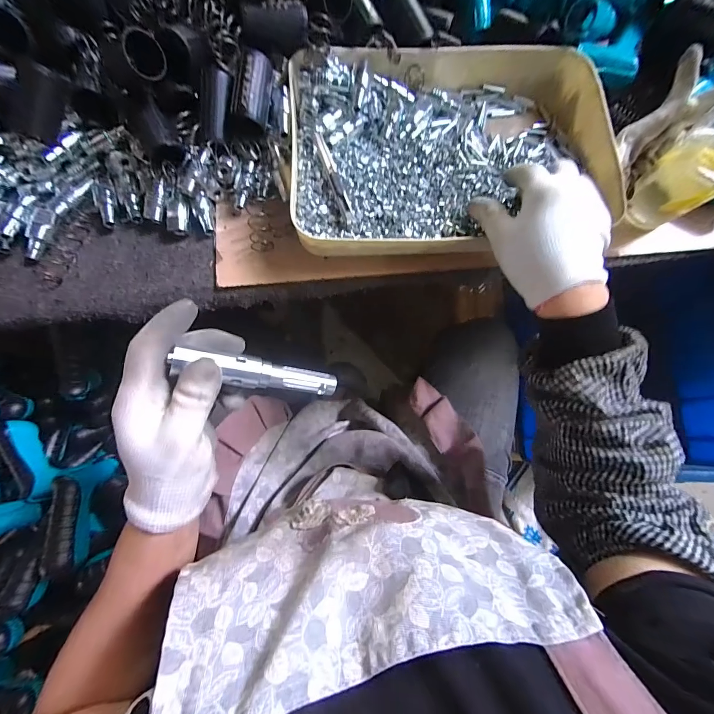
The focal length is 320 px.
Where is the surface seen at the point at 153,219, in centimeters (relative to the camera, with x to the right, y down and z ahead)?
(-21.4, -14.5, 34.2)

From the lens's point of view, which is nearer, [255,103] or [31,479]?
[255,103]

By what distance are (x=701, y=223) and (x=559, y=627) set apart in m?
0.477

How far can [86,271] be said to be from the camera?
34.2cm

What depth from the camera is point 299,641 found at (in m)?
0.175

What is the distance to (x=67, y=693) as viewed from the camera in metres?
0.238

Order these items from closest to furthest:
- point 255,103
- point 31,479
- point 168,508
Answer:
point 168,508 < point 255,103 < point 31,479

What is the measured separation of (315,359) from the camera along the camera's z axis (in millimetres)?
985

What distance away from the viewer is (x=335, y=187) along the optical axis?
0.316 meters

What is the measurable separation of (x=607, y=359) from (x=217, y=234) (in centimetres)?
37.6

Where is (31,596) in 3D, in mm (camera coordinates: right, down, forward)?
(-384, 282, 383)

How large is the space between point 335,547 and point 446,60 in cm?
49.0

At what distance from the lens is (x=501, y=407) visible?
49.1 centimetres

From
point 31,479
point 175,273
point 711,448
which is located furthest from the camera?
point 711,448

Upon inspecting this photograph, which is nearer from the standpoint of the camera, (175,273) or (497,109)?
(175,273)

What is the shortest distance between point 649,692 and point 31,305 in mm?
542

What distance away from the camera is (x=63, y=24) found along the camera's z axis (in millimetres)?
294

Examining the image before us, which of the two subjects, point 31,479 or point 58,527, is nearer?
point 58,527

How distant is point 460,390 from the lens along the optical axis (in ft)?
1.645

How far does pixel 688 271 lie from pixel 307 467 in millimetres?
711

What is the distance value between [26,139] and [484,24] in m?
0.516

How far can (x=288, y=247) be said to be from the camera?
34.1 cm

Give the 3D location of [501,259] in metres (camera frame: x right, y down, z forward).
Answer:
(0.125, -0.085, 0.282)
